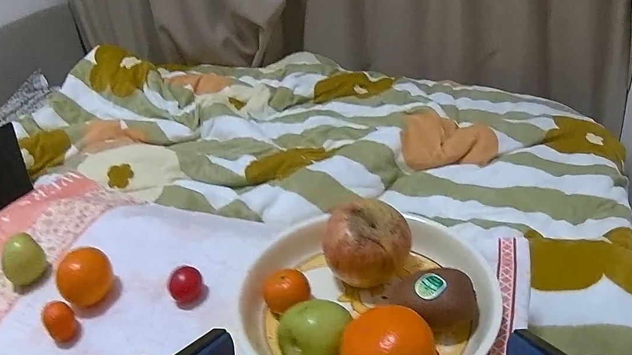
The arm nudges the kiwi directly toward the green fruit @ 24,257. In which image direction does the kiwi move, left or right? Answer in JSON.
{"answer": "left"}

Turning the picture 90 degrees anticlockwise into portrait, which half would hold the kiwi, the top or bottom? Answer in JSON.
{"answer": "top"}

If every pixel's x is replaced by image width minus x, does the small tangerine @ 285,289 then sit to the left or right of the red cherry tomato @ 183,283? Answer in JSON.
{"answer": "left"}

To slide the green fruit @ 24,257 to the nearest side edge of the photo, which way should it move, right or left? Answer in JSON.
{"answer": "left"}

